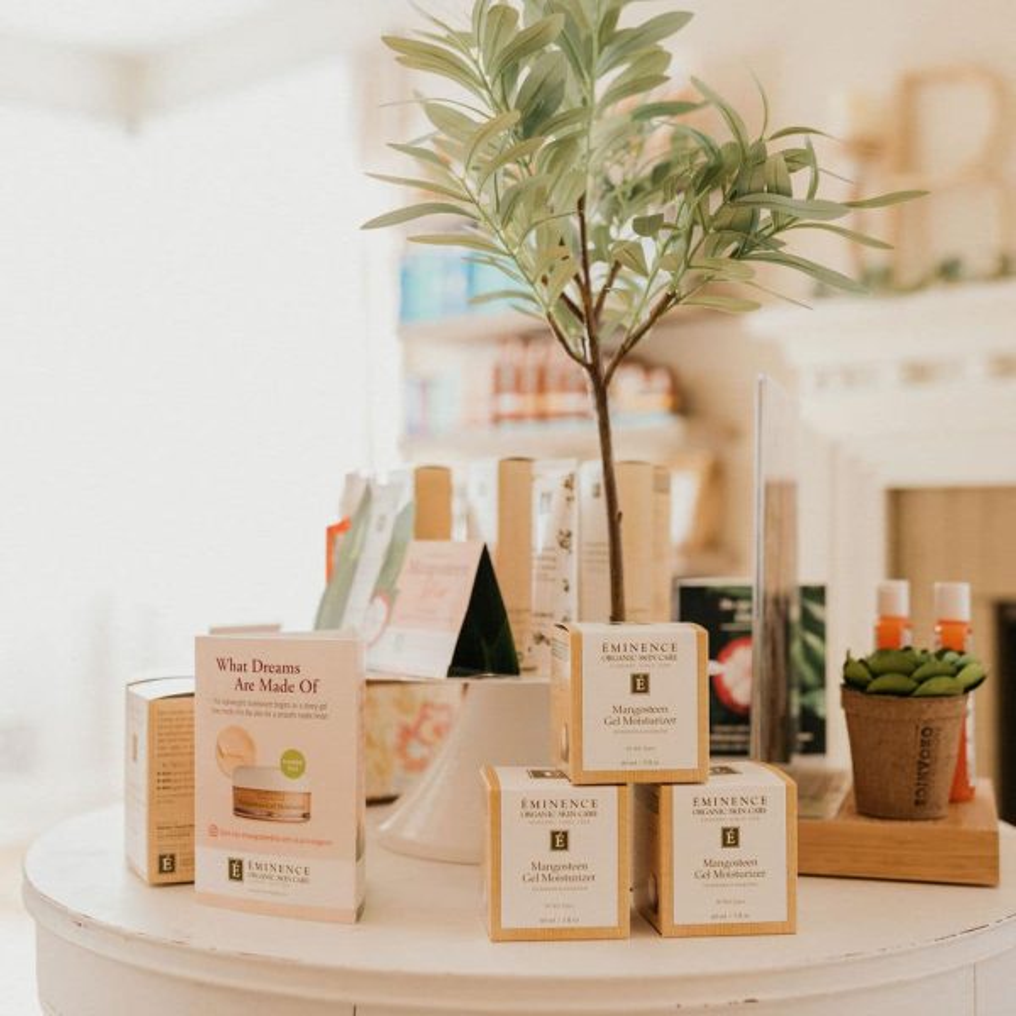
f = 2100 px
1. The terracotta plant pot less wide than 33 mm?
no
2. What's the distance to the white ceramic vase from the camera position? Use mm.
1264 mm
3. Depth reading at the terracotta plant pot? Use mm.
1182 mm
